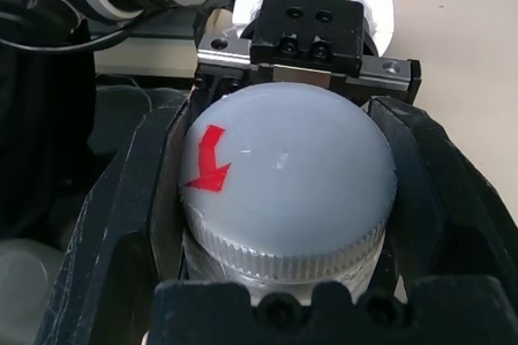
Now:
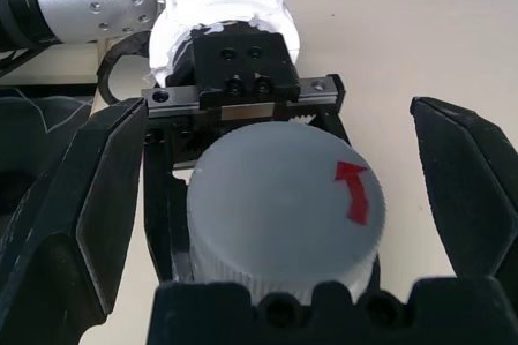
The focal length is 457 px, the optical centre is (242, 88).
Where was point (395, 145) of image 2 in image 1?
[503, 146]
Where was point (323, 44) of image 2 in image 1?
[430, 39]
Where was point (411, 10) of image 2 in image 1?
out of view
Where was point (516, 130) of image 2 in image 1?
out of view
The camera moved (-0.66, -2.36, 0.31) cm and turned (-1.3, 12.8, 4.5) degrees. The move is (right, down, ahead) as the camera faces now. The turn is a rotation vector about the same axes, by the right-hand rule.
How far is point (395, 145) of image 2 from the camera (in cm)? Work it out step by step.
Same point in image 1: (503, 146)
Lens distortion: small
Corrected for the turn = (503, 146) rotated by (1.3, -12.8, -4.5) degrees = (384, 116)
Parallax in y = 116 - 145 = -29 px
Pixels from centre = 116 - 88 = 28 px
Depth = (focal length * move down - pixels from centre * move ahead) / parallax = (457 * (-2.36) - 28 * 0.31) / (-29) = (-1078.52 - 8.68) / (-29) = -1087.2 / (-29) = 37.5 cm
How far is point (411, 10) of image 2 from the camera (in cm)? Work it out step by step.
Same point in image 1: out of view, so can't triangulate
Estimated depth ~ 52.6 cm
